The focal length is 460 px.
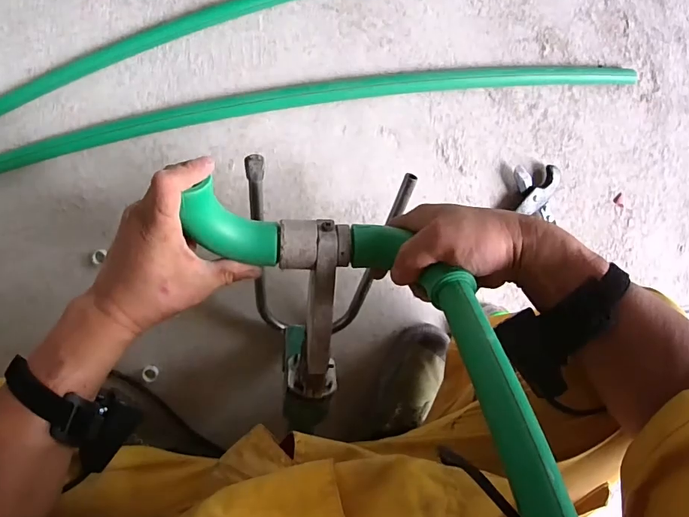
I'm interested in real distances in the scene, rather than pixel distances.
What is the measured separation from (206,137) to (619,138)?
24.12 inches

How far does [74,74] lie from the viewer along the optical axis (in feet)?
1.560

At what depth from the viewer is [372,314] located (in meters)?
0.610

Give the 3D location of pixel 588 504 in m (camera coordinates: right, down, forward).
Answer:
(0.224, 0.222, 0.331)

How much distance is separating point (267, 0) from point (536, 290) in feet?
1.469

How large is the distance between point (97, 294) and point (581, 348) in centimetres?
35.2

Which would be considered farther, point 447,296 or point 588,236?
point 588,236

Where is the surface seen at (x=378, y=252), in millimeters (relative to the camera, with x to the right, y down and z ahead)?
(27, -5, 364)

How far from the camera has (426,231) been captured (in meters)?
0.320

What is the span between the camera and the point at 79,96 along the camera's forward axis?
48.2cm

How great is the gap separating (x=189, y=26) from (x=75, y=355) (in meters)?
0.415

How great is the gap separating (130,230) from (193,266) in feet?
0.180

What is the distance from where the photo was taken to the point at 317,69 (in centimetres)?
53.0

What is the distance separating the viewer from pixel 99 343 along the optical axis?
0.285 meters

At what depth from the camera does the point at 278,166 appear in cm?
54.9

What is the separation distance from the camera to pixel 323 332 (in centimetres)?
37.8

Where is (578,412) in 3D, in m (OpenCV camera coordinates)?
(0.188, 0.123, 0.321)

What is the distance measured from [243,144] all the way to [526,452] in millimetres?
459

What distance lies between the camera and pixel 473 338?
0.892 ft
